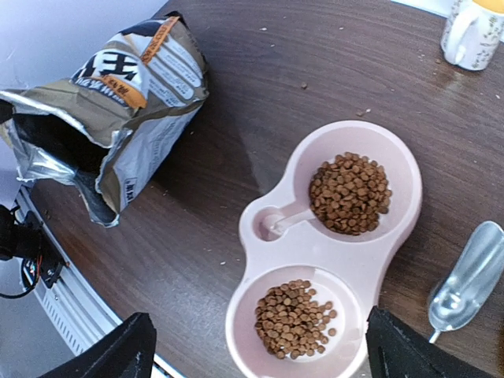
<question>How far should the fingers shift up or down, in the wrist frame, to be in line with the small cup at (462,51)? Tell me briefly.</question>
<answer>Looks like 158 millimetres up.</answer>
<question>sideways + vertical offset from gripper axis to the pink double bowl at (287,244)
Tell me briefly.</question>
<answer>Go 28 millimetres right and 59 millimetres down.</answer>
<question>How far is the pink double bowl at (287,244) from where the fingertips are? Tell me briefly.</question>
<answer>Estimated at 154 millimetres.</answer>
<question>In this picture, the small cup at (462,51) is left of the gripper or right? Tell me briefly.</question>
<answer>Going by the photo, right.</answer>
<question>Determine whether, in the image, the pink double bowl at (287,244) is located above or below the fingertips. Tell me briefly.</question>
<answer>The pink double bowl at (287,244) appears above the fingertips in the image.</answer>
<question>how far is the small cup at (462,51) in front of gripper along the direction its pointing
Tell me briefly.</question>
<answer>Something like 264 millimetres.</answer>
